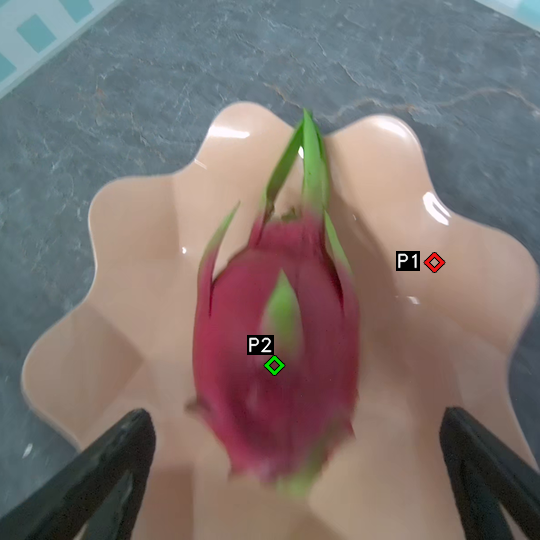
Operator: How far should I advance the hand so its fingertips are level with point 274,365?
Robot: 3.0 centimeters
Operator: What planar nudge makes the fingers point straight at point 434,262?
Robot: Right: 8.2 centimeters / up: 0.6 centimeters
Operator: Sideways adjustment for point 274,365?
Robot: Left: 0.8 centimeters
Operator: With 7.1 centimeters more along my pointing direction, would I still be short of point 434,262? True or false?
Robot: True
